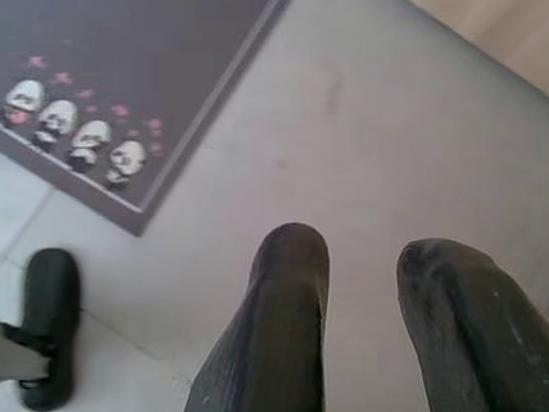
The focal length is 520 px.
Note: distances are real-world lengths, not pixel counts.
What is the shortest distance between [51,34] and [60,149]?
0.147 m

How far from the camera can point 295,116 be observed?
66.2 cm

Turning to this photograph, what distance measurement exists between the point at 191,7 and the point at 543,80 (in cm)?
45.3

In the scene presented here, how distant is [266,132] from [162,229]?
177 millimetres

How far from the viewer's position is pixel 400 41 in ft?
2.198

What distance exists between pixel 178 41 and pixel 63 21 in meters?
0.146

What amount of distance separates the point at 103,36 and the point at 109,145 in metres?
0.139

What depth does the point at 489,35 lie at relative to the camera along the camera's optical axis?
0.626m

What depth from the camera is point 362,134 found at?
2.167 feet

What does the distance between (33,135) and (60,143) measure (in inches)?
1.37

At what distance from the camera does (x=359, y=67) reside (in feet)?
2.190

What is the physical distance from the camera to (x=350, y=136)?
2.165 feet

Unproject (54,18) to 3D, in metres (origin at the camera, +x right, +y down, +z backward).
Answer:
(-0.275, -0.235, -0.670)

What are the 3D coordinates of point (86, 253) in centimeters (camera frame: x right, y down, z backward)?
(-23.1, 5.9, -64.7)

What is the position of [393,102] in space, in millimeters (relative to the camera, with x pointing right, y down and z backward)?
(154, -133, -664)

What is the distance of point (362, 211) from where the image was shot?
65.1 centimetres

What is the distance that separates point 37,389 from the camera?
1.966 ft

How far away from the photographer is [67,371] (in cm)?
61.9
